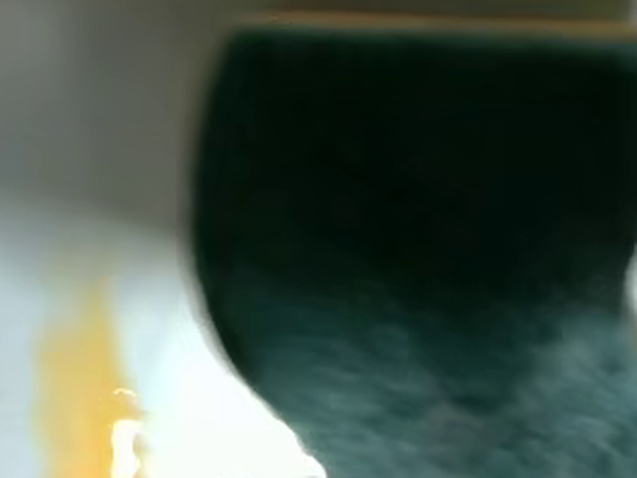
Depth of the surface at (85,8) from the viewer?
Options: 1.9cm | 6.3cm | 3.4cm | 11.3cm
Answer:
11.3cm
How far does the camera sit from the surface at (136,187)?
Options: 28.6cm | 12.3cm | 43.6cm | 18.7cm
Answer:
12.3cm
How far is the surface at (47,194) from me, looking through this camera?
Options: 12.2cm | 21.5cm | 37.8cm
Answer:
12.2cm
